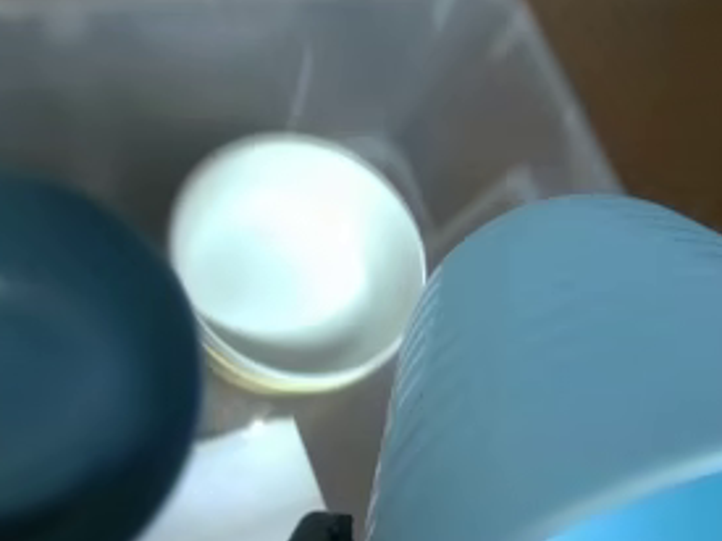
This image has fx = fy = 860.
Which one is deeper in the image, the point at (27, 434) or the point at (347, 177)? The point at (347, 177) is further away.
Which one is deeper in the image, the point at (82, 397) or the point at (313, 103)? The point at (313, 103) is further away.
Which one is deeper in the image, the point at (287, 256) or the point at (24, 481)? The point at (287, 256) is further away.
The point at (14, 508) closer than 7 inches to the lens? Nope.
